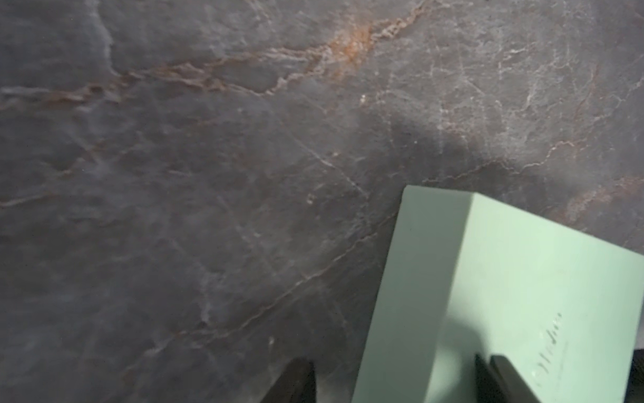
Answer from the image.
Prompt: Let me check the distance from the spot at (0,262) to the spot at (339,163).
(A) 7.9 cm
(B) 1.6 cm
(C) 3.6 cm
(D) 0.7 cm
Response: A

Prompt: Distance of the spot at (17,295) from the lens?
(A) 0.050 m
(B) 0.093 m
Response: B

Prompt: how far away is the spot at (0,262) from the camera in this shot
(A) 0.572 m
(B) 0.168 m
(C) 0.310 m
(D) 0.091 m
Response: D

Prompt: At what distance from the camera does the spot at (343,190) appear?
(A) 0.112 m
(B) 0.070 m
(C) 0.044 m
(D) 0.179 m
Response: A

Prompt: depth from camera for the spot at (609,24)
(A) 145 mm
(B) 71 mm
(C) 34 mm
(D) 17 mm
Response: A

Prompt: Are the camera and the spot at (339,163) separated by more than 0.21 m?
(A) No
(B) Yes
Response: A

